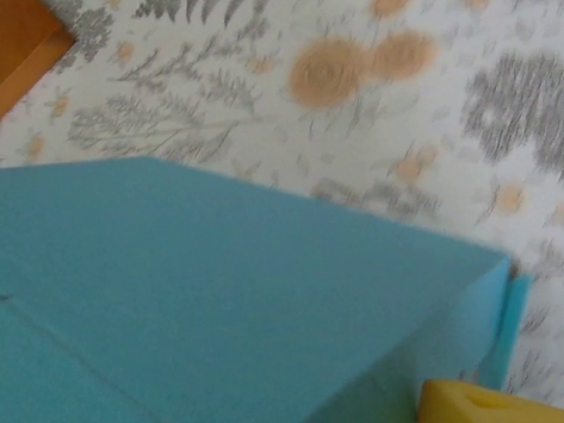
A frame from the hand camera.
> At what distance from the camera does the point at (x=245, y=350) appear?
0.08 meters
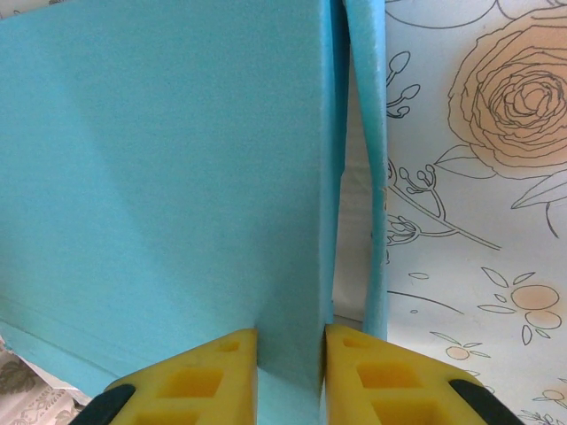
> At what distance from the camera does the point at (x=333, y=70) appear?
0.07 meters
